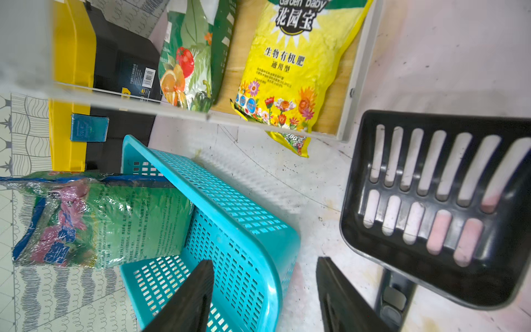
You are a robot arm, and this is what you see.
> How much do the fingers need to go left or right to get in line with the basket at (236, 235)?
Roughly 0.9 inches to the left.
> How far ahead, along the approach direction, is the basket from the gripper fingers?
1.8 inches forward.
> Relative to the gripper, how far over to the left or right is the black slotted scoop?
Probably 5.3 inches to the right.
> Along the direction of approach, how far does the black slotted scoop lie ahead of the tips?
Estimated 2.0 inches.
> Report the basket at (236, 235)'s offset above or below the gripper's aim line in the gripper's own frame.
Shift 1.0 inches down.
